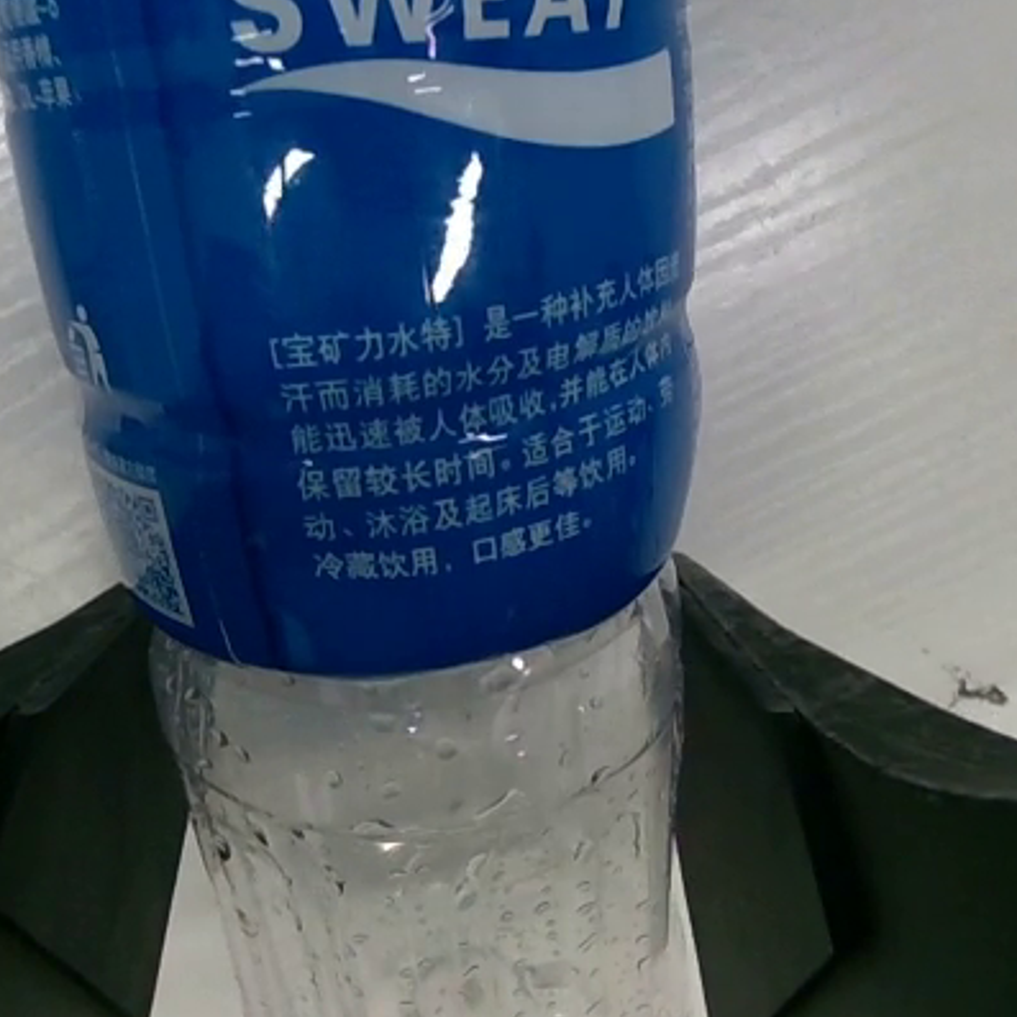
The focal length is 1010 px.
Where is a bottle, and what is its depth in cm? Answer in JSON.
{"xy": [349, 106], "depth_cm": 7.8}
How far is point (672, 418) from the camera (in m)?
0.102
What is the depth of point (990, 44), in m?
0.149
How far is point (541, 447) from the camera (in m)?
0.091
